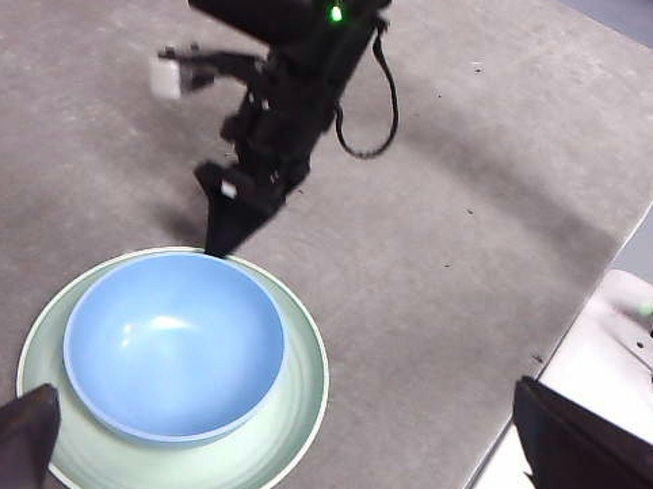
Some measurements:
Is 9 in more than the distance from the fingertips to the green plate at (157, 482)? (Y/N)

N

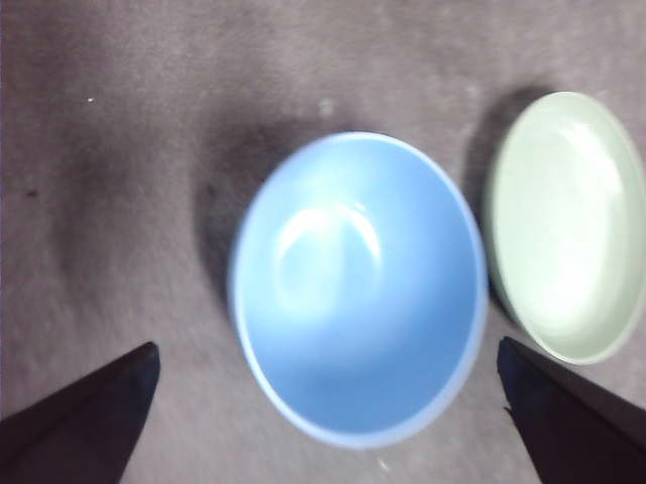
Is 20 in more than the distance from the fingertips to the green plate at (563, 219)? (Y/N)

Y

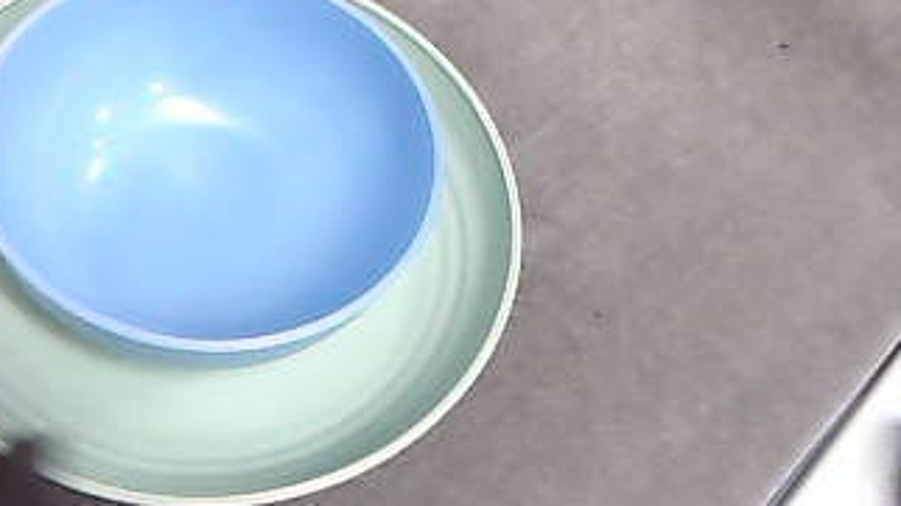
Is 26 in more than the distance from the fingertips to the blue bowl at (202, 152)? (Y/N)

Y

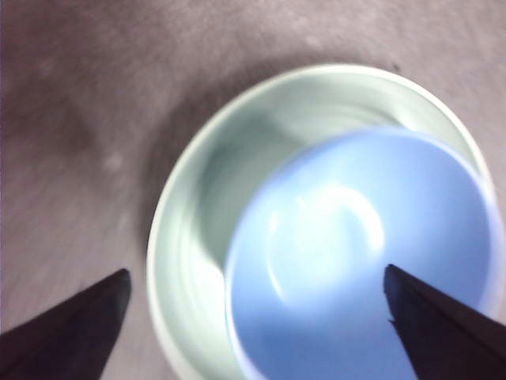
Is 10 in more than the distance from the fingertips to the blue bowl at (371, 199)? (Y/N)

Y

